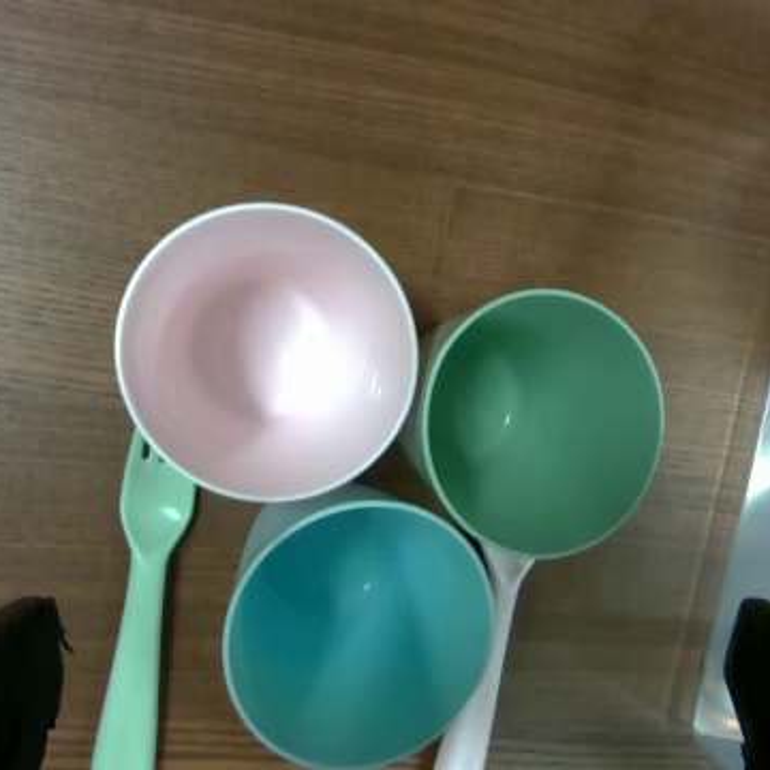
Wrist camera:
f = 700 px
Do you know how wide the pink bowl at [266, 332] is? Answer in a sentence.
It measures about 7.5 cm.

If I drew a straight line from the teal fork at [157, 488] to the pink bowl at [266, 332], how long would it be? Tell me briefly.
About 6.8 cm, straight-line.

